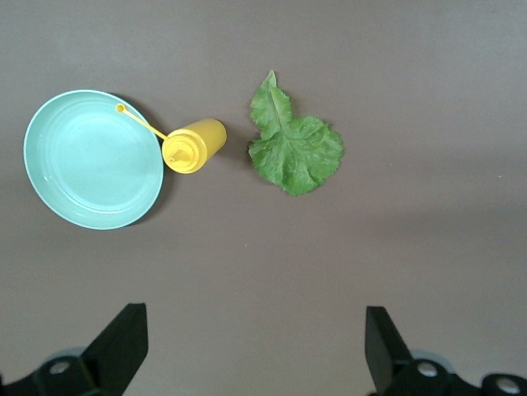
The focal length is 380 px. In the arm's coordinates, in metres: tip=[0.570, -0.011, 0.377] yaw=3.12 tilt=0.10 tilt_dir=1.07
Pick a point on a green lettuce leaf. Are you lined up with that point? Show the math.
Green lettuce leaf: pixel (297, 153)
Where the gripper would land: (286, 167)
Gap right in the image ≈ 0.016 m
Gap up in the image ≈ 0.019 m
Image right, in the arm's axes = (cos(yaw), sin(yaw)) = (cos(3.12), sin(3.12)) = (-1.000, 0.022)
Image up, in the arm's axes = (-sin(yaw), cos(yaw)) = (-0.022, -1.000)
Move = gap right * image right + gap up * image up = 0.016 * (-1.000, 0.022) + 0.019 * (-0.022, -1.000) = (-0.016, -0.019) m
New position = tip + move = (0.570, -0.011) + (-0.016, -0.019) = (0.554, -0.030) m
Length of the move = sqrt((-0.016)^2 + (-0.019)^2) = 0.025 m
Lined up (within 0.02 m)? 0.025 >= 0.02, so no
